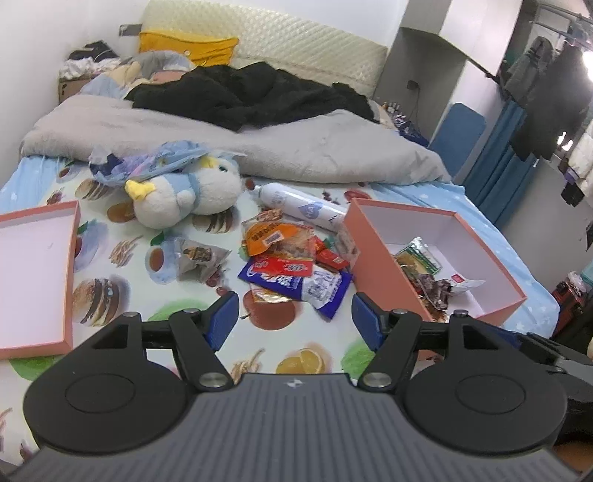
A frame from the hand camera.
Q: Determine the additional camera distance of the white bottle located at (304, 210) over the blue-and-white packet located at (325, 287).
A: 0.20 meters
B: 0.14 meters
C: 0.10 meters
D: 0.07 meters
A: B
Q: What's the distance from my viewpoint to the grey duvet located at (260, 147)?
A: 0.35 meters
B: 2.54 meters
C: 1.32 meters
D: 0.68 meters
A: D
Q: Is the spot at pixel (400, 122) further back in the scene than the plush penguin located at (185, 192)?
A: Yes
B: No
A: A
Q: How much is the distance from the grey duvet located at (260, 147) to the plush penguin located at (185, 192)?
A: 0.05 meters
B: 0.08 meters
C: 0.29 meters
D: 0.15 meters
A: C
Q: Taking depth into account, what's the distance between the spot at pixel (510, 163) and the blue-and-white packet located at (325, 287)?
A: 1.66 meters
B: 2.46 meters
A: B
